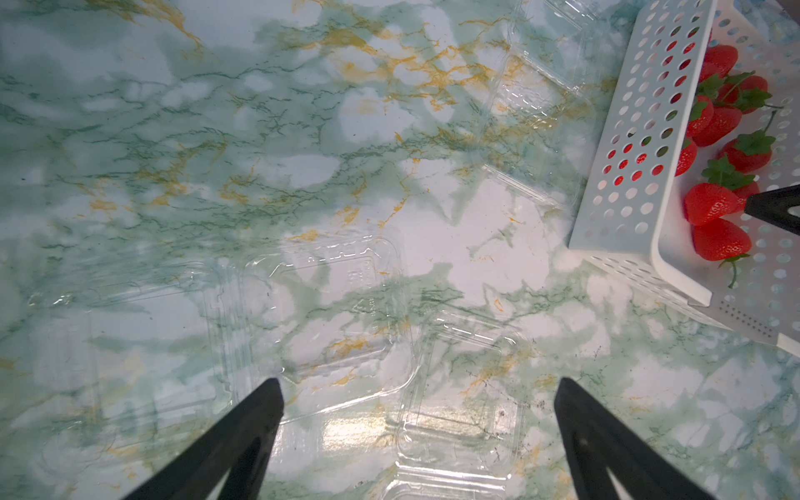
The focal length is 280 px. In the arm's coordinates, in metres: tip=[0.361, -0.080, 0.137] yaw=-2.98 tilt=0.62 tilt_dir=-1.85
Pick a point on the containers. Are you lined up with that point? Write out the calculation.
Containers: pixel (337, 311)
Going straight down, the gripper lands at: (365, 320)
Gap right in the image ≈ -0.021 m
Gap up in the image ≈ 0.007 m
Image right, in the arm's axes = (cos(yaw), sin(yaw)) = (cos(-2.98), sin(-2.98)) = (-0.987, -0.161)
Image up, in the arm's axes = (-sin(yaw), cos(yaw)) = (0.161, -0.987)
Move = gap right * image right + gap up * image up = -0.021 * (-0.987, -0.161) + 0.007 * (0.161, -0.987) = (0.022, -0.004) m
New position = tip + move = (0.361, -0.080) + (0.022, -0.004) = (0.383, -0.084) m
Length of the move = sqrt(0.022^2 + (-0.004)^2) = 0.022 m
Lined up (within 0.02 m)? 0.022 >= 0.02, so no
